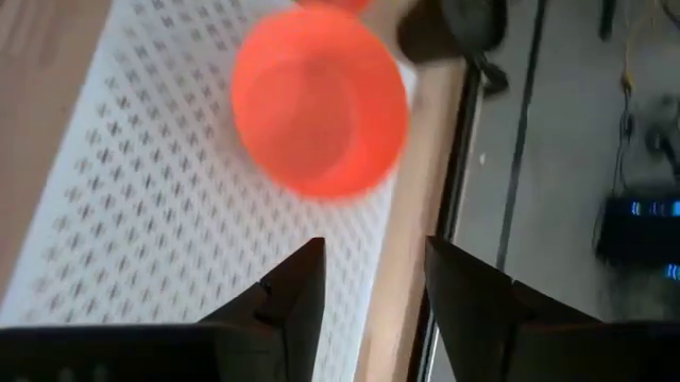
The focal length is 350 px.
| more remote of the point at column 183, row 293 and the point at column 542, row 59 | the point at column 542, row 59 |
| camera depth of the point at column 157, row 61 | 211 mm |
| depth excess of the point at column 599, row 27 over the point at column 213, row 91 | 2232 mm |
